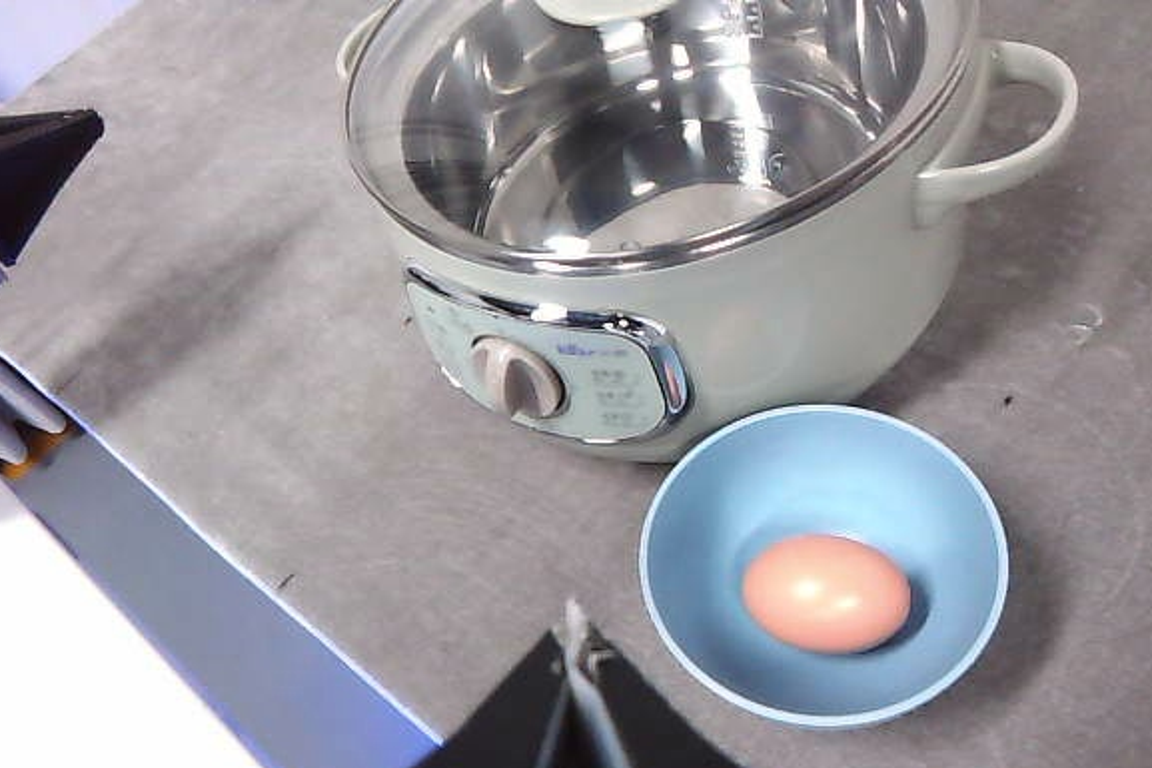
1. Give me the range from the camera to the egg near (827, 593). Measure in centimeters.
Looks like 32.0cm.
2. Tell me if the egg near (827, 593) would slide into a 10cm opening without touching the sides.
yes
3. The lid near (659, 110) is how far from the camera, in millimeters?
I'd say 449mm.
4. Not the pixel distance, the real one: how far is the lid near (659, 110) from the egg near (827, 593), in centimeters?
About 26.3cm, straight-line.
